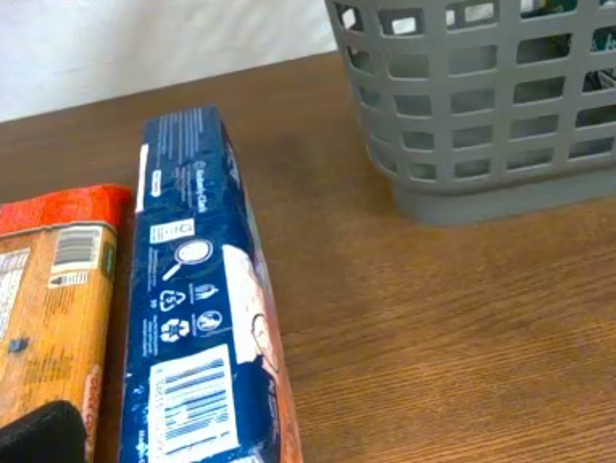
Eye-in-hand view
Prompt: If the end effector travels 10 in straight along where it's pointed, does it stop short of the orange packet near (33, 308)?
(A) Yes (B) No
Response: B

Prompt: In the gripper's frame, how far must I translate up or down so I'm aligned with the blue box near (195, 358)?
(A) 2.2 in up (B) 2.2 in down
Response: B

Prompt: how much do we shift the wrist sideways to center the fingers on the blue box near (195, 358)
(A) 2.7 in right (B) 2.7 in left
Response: B

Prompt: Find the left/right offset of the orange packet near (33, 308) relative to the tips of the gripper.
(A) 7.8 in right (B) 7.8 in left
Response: B

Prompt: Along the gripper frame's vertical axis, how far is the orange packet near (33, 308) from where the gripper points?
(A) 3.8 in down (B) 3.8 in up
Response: A

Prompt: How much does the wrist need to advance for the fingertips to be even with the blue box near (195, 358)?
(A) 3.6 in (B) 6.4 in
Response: A

